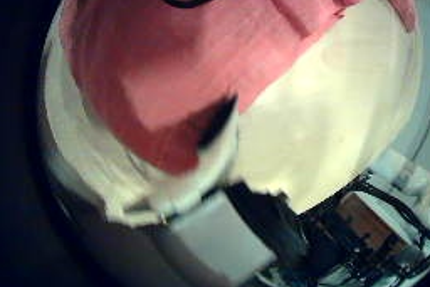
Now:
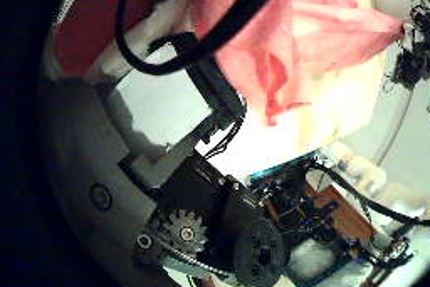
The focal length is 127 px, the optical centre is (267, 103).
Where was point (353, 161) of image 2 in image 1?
[414, 176]
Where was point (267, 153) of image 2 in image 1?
[309, 195]
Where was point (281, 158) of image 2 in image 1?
[327, 194]
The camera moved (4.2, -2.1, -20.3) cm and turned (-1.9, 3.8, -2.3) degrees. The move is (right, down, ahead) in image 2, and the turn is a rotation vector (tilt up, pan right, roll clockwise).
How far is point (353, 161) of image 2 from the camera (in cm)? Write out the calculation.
Same point in image 1: (414, 176)
Lens distortion: too large to triangulate
Depth ≈ 40.3 cm
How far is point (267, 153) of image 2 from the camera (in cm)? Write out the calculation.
Same point in image 1: (309, 195)
Lens distortion: too large to triangulate
Depth ≈ 35.9 cm
